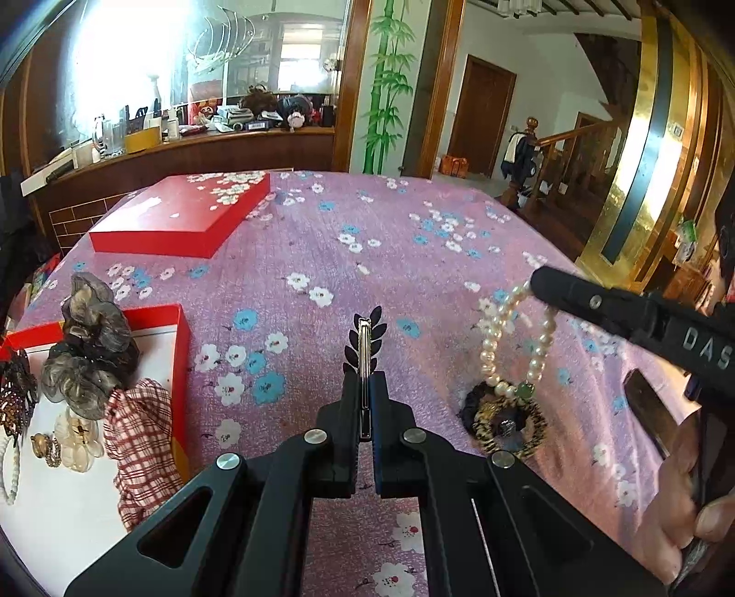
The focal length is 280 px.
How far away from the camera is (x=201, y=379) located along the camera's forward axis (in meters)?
0.176

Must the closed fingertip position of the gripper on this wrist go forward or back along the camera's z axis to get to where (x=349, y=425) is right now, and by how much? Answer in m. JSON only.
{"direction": "back", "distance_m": 0.045}

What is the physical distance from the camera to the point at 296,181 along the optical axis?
495 mm

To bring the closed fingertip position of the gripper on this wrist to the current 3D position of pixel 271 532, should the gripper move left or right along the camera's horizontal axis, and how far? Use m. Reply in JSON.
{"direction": "left", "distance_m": 0.019}

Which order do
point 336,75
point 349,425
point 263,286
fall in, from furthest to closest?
point 336,75
point 263,286
point 349,425

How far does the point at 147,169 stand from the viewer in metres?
0.519

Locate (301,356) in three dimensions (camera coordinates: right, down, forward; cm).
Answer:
(-4.9, 3.7, 21.0)

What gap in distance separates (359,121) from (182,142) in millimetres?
525

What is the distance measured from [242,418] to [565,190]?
3431 millimetres

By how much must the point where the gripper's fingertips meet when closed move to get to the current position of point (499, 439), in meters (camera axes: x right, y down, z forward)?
(0.096, 0.060, 0.039)

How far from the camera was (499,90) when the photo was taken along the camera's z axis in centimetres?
314.0

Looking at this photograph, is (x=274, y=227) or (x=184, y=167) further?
(x=184, y=167)

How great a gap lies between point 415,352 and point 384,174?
824 millimetres

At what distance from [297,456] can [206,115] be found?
961 millimetres

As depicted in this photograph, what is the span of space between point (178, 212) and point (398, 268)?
29.7cm

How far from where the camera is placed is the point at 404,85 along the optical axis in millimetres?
675

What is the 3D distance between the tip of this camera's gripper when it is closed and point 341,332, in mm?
106

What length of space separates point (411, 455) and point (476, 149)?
4.899 metres

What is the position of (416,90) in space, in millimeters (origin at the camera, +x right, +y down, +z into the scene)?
(164, -685, 690)

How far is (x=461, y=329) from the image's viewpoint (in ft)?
0.841

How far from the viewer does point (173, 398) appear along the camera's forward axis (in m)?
0.136

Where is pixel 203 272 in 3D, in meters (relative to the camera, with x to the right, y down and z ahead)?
(-0.176, -0.038, 0.270)

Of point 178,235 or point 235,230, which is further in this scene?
point 235,230

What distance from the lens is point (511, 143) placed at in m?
2.130

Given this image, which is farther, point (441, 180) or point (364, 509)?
point (441, 180)

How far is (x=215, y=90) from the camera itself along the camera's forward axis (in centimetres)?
56.8

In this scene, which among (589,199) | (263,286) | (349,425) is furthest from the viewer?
(589,199)
